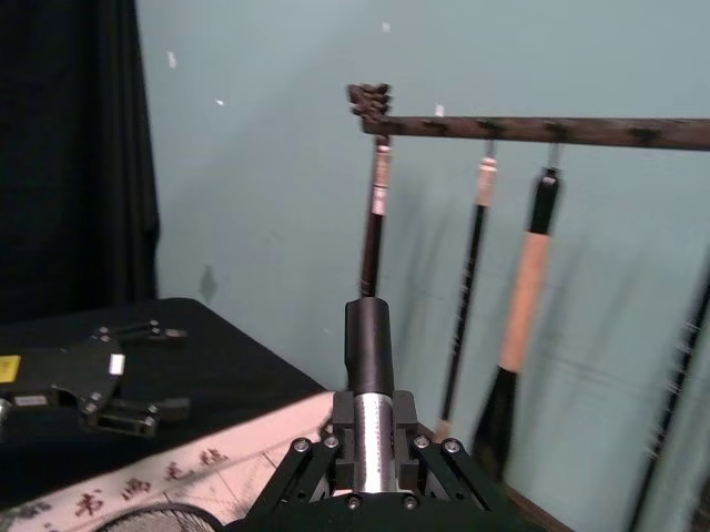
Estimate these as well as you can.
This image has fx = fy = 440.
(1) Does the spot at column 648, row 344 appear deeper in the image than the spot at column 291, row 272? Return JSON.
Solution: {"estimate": false}
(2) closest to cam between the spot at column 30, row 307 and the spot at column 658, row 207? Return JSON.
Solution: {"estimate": "spot at column 658, row 207"}
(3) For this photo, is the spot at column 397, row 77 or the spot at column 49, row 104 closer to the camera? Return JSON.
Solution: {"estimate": "spot at column 397, row 77"}
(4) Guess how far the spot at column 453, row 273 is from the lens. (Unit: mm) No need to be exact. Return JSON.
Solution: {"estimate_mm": 459}
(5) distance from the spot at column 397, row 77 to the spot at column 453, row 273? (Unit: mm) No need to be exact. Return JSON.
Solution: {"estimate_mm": 222}
